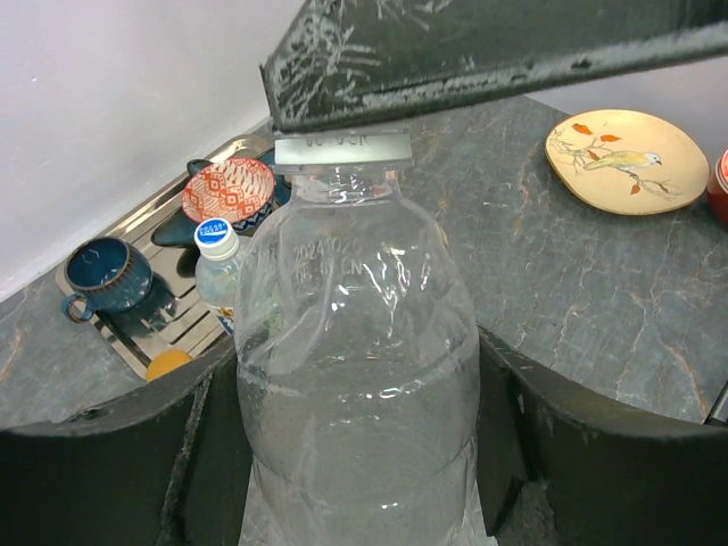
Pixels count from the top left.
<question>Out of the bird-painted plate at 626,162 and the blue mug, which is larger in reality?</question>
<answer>The bird-painted plate</answer>
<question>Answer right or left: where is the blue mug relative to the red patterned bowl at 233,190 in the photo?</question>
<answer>Left</answer>
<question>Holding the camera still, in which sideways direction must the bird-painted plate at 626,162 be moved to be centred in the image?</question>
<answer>Left</answer>
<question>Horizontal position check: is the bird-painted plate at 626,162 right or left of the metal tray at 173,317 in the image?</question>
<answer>Right</answer>
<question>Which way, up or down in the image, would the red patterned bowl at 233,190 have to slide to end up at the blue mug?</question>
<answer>Down</answer>
